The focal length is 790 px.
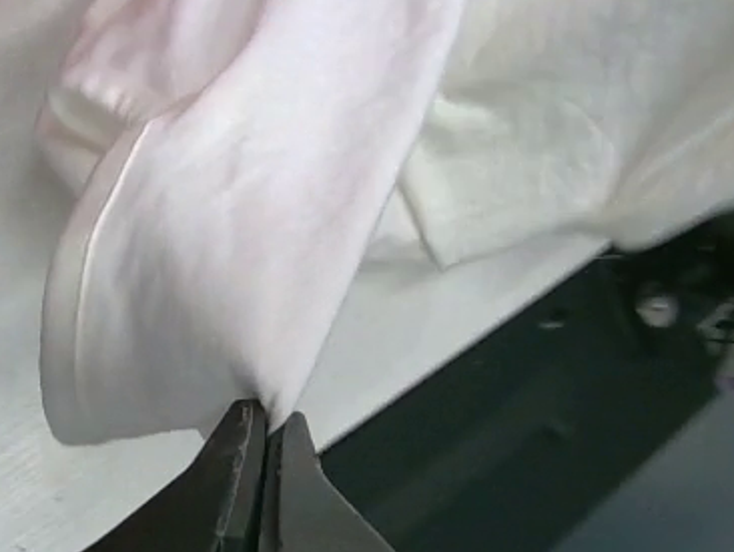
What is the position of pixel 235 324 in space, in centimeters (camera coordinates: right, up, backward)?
(-2.6, -0.9, -15.2)

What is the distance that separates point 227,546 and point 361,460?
32.9 centimetres

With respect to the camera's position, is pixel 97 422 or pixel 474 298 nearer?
pixel 97 422

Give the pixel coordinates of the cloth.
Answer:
[261, 187]

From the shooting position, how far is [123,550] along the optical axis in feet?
0.251

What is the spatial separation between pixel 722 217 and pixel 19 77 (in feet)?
1.387

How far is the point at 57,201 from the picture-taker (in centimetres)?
33.0

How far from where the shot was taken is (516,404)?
0.459 metres

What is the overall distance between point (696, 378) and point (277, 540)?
514 millimetres

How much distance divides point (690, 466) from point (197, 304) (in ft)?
1.542

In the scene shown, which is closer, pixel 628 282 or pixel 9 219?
pixel 9 219

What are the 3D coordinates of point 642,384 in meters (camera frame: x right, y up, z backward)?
(0.174, -0.069, -0.513)

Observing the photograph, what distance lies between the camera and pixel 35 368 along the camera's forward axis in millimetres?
321

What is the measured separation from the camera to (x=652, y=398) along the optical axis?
20.39 inches

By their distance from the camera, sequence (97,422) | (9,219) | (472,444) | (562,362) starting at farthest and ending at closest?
1. (562,362)
2. (472,444)
3. (9,219)
4. (97,422)

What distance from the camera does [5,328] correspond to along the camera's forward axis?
0.315 meters

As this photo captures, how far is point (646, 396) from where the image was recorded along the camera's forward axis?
1.689ft

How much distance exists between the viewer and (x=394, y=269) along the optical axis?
0.420m
